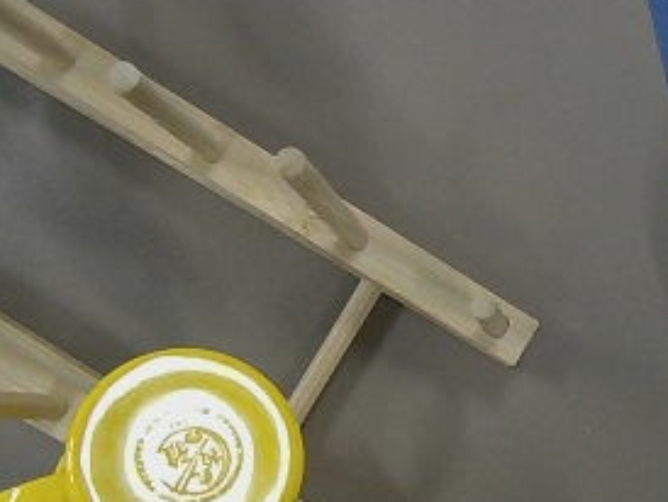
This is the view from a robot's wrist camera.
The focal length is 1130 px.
[request] What distance is the surface at column 571, row 318 from the camera at, in m?
[reply] roughly 0.412 m
[request] What distance is the surface at column 215, row 59 from the camera at, in m?
[reply] roughly 0.465 m
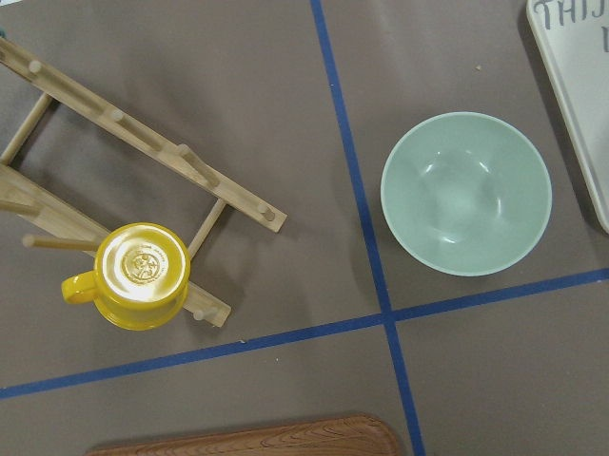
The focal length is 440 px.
[request] What distance is the surface at column 258, row 61 from the camera at, in m?
[reply] roughly 0.444 m
[request] What distance is the surface at column 512, row 209 from the camera at, in m?
[reply] roughly 0.380 m
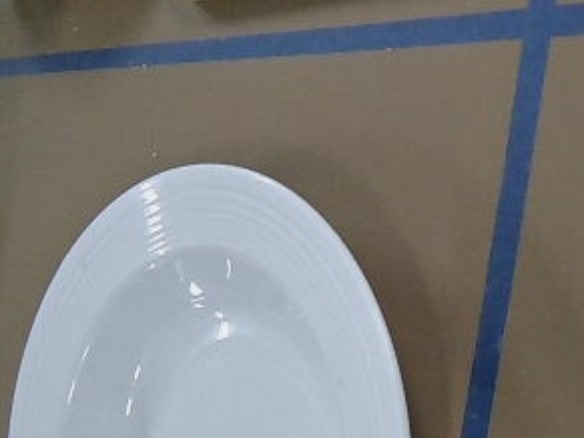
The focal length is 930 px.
[request] What distance is the surface at column 540, row 129 from the camera at, in m?
[reply] roughly 0.288 m
[request] What distance is the surface at column 155, row 404 from the camera at, in m?
[reply] roughly 0.387 m
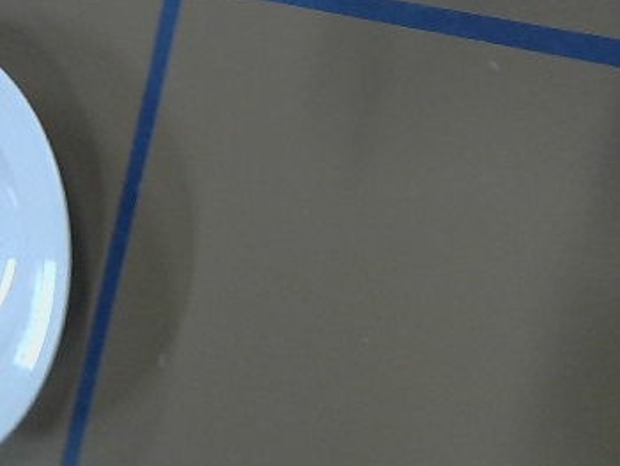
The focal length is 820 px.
[request] What distance is the surface at column 470, row 105 from the camera at, in m?
[reply] roughly 0.318 m
[request] What distance is the surface at column 514, row 64 from the camera at, in m?
[reply] roughly 0.309 m
